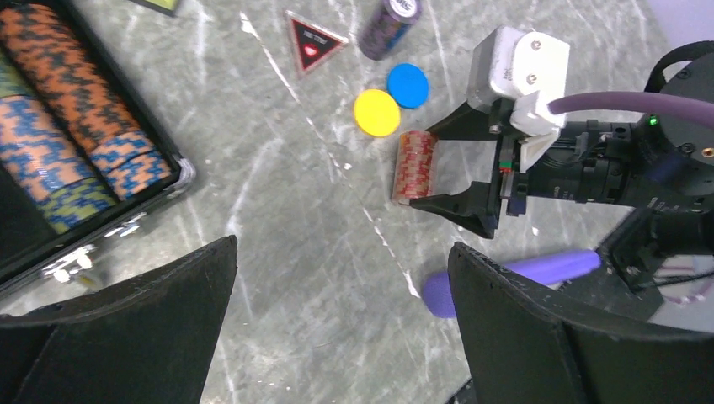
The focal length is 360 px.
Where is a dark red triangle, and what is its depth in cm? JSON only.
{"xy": [316, 42], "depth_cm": 36.0}
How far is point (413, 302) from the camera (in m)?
0.367
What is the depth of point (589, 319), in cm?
7.1
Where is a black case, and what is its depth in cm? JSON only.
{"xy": [40, 254], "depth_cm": 23.3}
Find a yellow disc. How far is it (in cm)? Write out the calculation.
Position in the image: (378, 117)
Edge pixels: (359, 96), (394, 131)
Size in pixels = sqrt((394 - 359)**2 + (131 - 96)**2) = 49 px
Actual size ~ 5.1 cm
Distance = focal length * actual size / size in pixels = 360 * 5.1 / 49 = 37.5 cm
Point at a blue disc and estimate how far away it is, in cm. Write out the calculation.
Position in the image: (407, 83)
Edge pixels: (394, 68), (423, 103)
Size in pixels = sqrt((423 - 394)**2 + (103 - 68)**2) = 45 px
Actual size ~ 4.8 cm
Distance = focal length * actual size / size in pixels = 360 * 4.8 / 45 = 38.4 cm
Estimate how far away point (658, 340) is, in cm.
4.5
